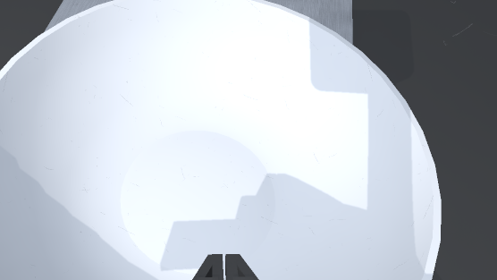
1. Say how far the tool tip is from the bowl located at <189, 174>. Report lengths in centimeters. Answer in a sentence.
The distance separating the bowl from the fingertips is 10.0 cm.
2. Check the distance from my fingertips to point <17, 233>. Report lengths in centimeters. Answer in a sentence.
The straight-line distance between the gripper tips and point <17, 233> is 9.5 cm.
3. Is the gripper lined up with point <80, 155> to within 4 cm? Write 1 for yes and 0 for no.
0
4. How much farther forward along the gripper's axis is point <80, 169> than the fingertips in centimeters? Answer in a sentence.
Point <80, 169> lies ahead of the gripper tips, along the gripper axis, by 8.4 cm.
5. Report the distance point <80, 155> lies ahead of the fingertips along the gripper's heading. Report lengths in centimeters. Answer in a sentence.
The forward offset of point <80, 155> from the gripper's fingertips along the gripper's axis is 9.0 cm.
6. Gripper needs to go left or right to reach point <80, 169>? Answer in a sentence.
Relative to my fingers, point <80, 169> is on my left.
